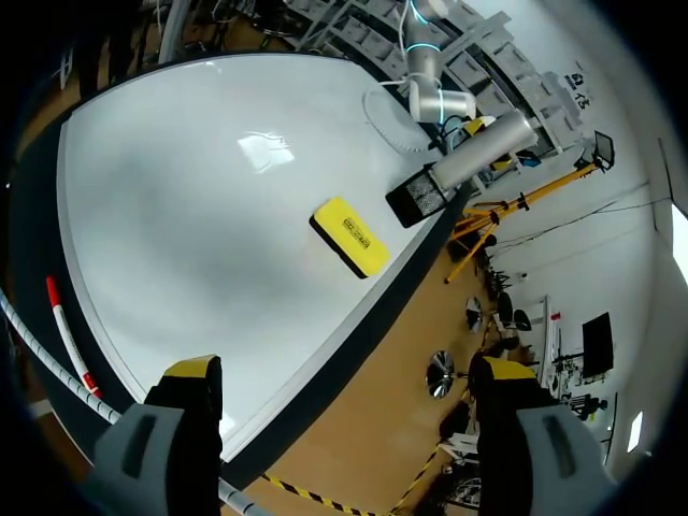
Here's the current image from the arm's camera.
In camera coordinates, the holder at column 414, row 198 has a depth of 0.359 meters.
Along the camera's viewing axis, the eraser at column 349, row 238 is 0.280 meters out.
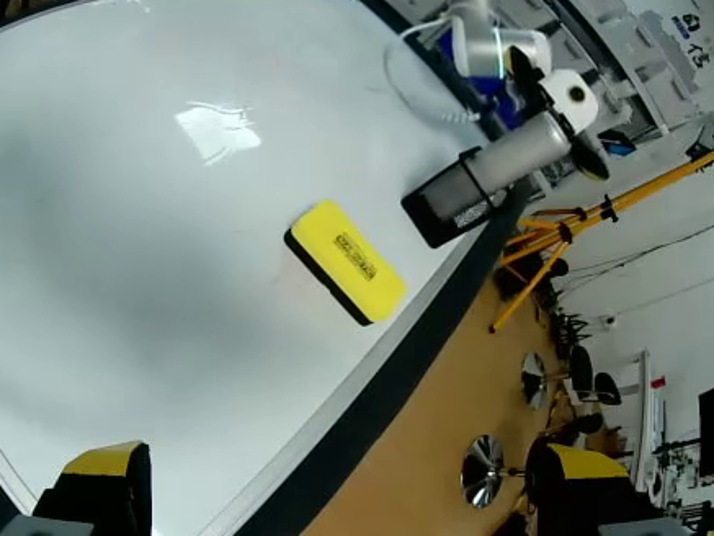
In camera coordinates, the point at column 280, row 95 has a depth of 0.355 meters.
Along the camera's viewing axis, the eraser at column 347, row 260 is 0.284 meters out.
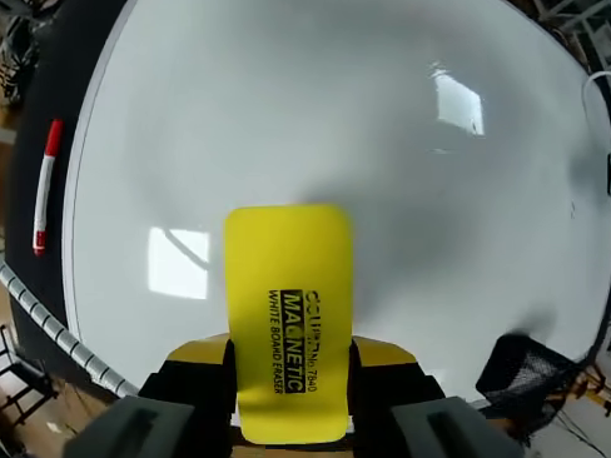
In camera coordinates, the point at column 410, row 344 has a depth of 0.204 meters.
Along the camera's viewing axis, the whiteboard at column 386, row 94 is 0.190 meters out.
